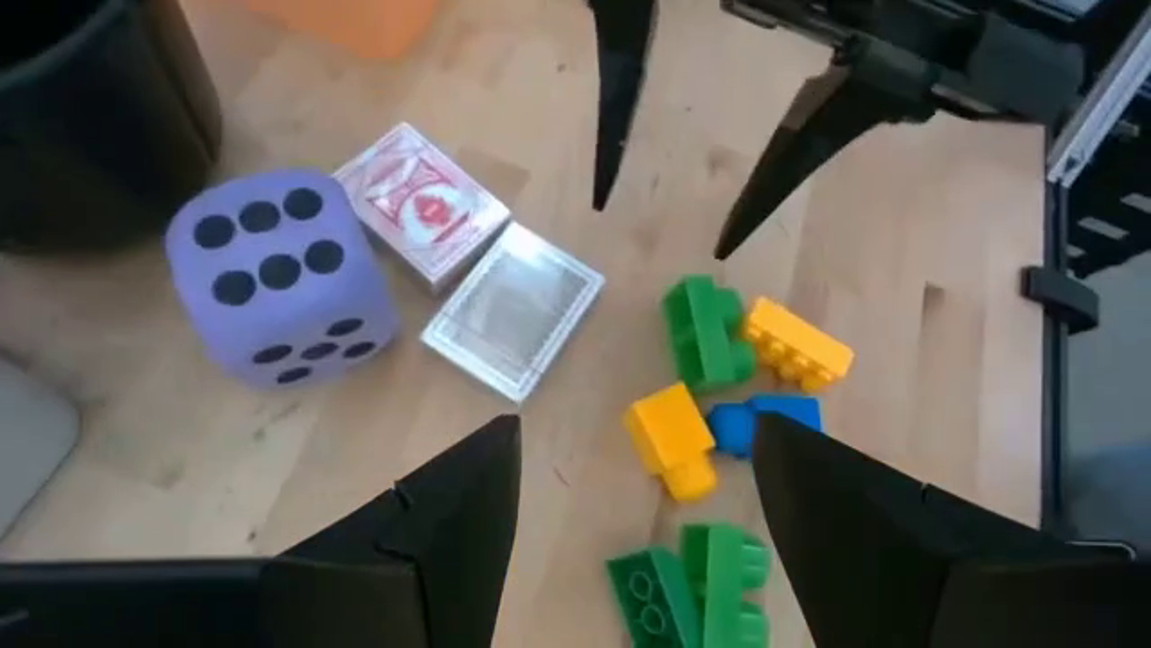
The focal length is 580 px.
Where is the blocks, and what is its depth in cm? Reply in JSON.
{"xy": [705, 330], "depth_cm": 32.6}
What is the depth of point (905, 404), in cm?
36.6
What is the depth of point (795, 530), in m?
0.088
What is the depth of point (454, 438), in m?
0.315
